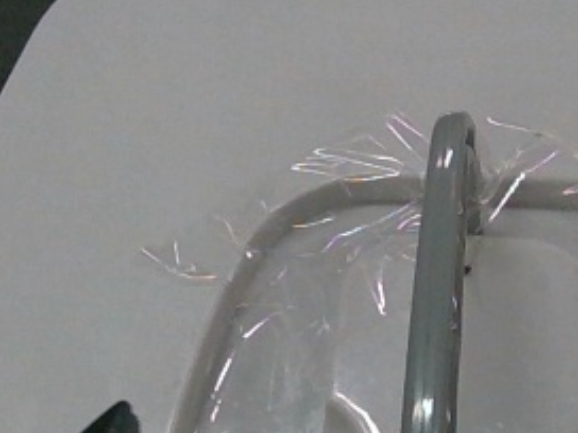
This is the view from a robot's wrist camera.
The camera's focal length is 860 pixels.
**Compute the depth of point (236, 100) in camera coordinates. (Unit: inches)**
7.9 in.

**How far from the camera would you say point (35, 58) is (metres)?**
0.220 m.

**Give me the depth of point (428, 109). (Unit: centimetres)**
19.0 cm.

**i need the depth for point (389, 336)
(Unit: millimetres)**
155 mm.

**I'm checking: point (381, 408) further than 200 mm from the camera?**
No.

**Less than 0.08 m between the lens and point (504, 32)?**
No.

